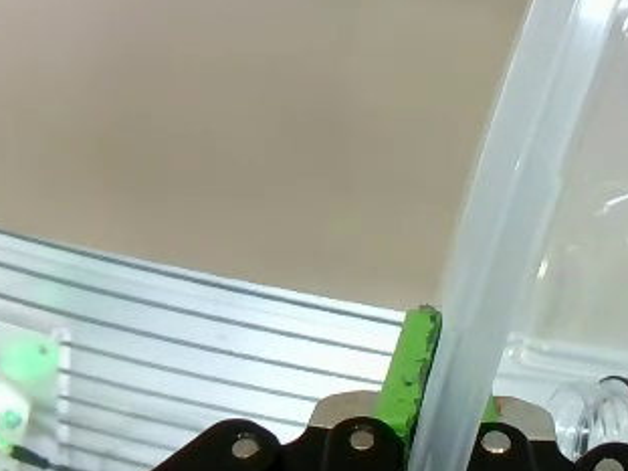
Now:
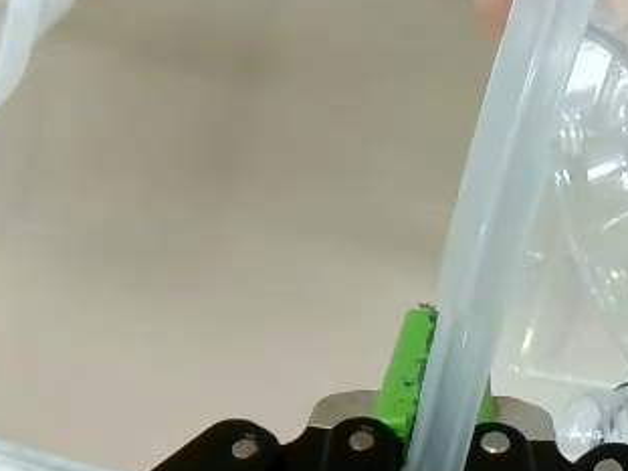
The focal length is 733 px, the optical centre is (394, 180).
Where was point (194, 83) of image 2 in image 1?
out of view
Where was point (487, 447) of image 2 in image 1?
on the gripper
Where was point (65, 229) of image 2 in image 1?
out of view
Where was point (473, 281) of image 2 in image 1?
moved
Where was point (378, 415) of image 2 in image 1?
on the gripper
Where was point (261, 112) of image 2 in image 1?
out of view
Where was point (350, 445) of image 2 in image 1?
on the gripper
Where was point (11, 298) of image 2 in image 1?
out of view
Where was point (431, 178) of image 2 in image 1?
out of view
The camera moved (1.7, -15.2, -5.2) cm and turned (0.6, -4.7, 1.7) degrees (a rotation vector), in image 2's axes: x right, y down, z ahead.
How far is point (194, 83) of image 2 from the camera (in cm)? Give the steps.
Same point in image 1: out of view, so can't triangulate
Depth ~ 32.6 cm
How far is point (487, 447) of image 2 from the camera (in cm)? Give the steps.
Same point in image 1: it moves with the camera, so can't triangulate
Depth ~ 10.8 cm
